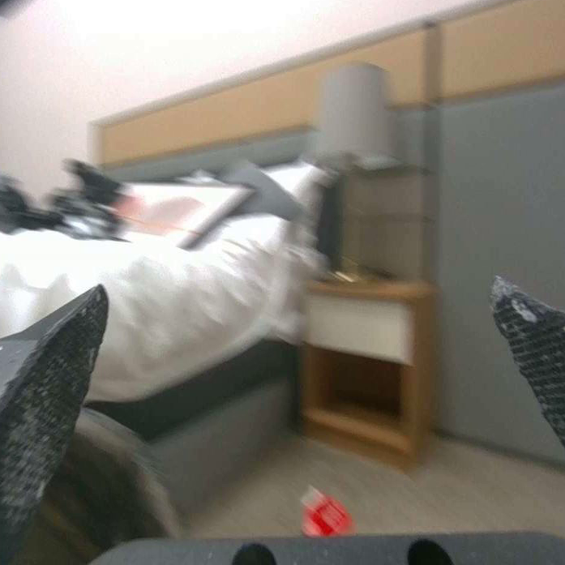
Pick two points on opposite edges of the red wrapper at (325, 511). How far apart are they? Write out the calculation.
Real size ≈ 11.2 cm
Opposite edges: (302, 511), (348, 511)
Apparent size = 348 − 302 = 46 px
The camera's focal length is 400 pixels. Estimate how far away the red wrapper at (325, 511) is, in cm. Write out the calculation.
Depth = focal length × real size ÷ apparent size = 400 × 11.2 ÷ 46 = 97.4 cm
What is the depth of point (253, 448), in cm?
110.9
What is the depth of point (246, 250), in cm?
104.9
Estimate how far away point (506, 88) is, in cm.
117.9
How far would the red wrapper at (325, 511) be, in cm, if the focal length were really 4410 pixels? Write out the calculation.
Depth = focal length × real size ÷ apparent size = 4410 × 11.2 ÷ 46 = 1073.7 cm
